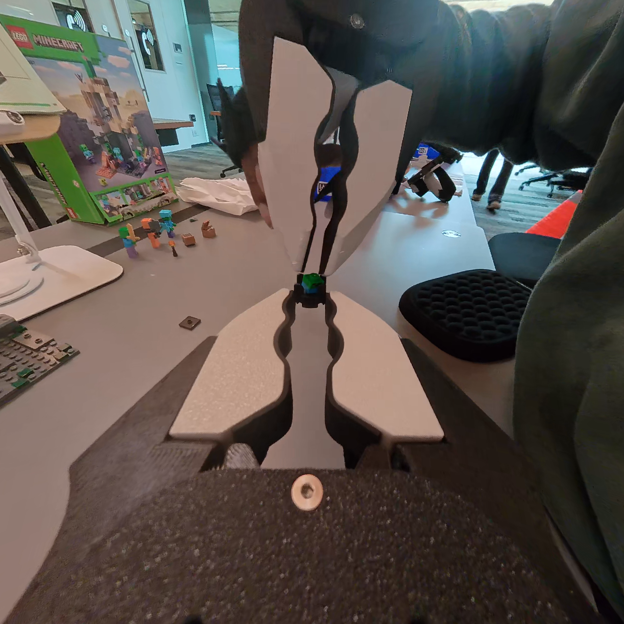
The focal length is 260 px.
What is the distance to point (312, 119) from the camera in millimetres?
112

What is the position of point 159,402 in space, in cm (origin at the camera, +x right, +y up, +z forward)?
(-4.1, -2.4, 7.0)

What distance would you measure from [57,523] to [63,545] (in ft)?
0.567

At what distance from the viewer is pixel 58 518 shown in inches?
6.08

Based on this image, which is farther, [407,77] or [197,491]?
[407,77]

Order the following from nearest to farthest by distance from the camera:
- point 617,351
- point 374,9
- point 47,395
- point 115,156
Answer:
point 374,9 → point 617,351 → point 47,395 → point 115,156

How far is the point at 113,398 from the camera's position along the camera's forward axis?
216mm

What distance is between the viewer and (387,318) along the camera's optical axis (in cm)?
30.9

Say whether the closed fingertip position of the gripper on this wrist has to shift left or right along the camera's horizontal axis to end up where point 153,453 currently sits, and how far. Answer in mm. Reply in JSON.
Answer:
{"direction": "left", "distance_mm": 34}

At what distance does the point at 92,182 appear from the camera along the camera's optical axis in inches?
17.71

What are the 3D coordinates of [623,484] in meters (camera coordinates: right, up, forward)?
(0.155, -0.086, 0.130)

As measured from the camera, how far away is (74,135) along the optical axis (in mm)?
416

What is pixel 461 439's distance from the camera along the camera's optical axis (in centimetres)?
6.3

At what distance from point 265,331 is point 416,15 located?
151 mm

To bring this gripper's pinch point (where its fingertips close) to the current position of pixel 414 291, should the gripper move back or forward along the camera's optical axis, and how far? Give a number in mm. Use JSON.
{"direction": "forward", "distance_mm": 179}

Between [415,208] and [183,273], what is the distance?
0.589 m

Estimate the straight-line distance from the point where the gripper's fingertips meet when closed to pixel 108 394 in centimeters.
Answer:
20.1

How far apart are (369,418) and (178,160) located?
555.2cm

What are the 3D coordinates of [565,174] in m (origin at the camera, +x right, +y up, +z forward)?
(3.189, 1.724, 3.287)

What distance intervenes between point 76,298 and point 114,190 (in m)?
0.279

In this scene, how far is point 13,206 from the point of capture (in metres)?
0.326

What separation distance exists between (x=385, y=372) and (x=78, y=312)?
1.184 ft

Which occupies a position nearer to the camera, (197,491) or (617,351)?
(197,491)

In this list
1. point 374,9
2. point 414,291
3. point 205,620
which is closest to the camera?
point 205,620

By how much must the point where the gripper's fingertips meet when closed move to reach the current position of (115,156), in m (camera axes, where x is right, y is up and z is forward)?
(-0.358, 0.275, 0.334)

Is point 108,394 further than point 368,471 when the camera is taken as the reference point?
Yes

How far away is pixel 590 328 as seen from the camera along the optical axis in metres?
0.179
